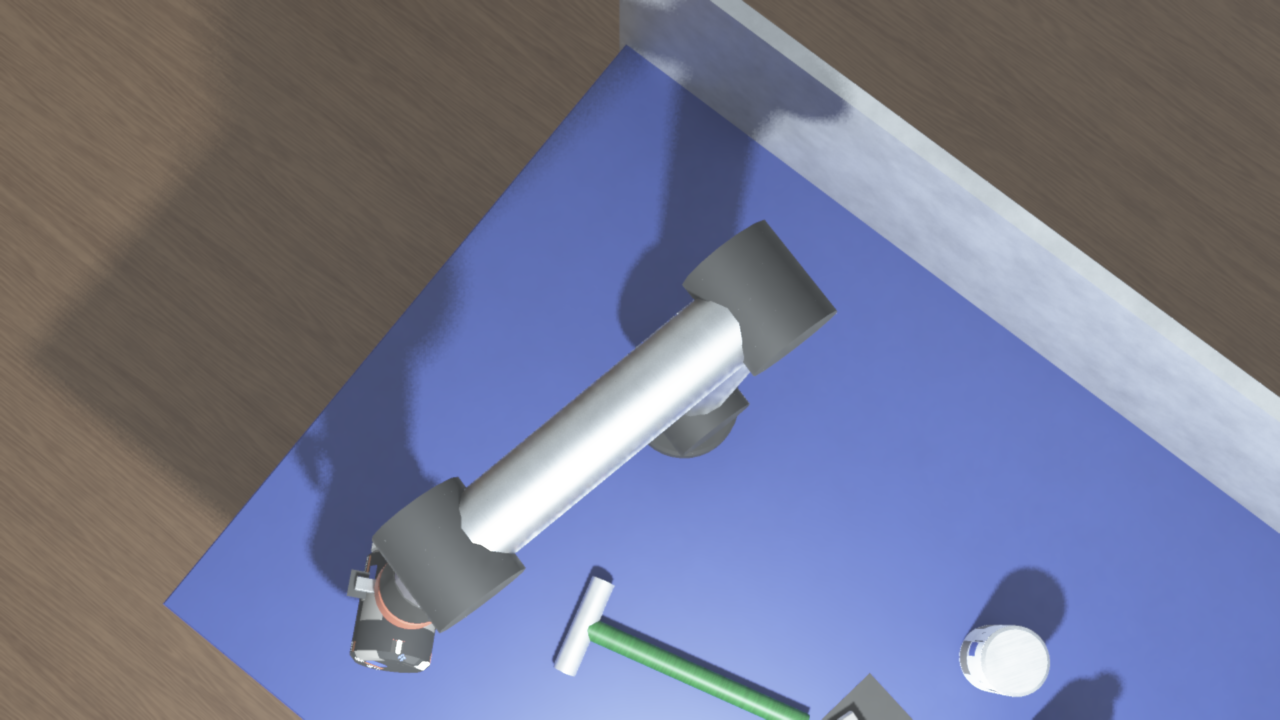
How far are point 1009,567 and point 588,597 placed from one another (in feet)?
1.588

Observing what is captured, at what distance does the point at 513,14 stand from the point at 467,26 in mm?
82

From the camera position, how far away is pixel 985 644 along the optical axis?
1583 mm

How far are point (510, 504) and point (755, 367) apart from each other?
0.246m

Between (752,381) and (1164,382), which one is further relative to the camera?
(752,381)

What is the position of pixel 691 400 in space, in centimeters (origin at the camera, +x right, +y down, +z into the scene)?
(4.5, 3.6, 130.9)

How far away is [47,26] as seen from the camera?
2548mm

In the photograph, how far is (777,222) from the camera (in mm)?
1768

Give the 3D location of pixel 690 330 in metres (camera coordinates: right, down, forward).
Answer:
(0.044, -0.026, 1.297)

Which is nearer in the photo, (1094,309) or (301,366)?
(1094,309)

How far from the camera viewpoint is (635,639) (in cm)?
166.4

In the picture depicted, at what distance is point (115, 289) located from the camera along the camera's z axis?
2.472 meters

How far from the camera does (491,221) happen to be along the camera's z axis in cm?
176.4

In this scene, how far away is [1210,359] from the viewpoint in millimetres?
1456

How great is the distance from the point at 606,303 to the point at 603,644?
395mm

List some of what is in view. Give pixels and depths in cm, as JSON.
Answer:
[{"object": "can", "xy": [1005, 659], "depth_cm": 157.7}]

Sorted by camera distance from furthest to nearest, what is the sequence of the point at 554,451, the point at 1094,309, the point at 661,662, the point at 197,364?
the point at 197,364 → the point at 661,662 → the point at 1094,309 → the point at 554,451

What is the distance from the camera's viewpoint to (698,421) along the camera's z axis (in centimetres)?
158.3
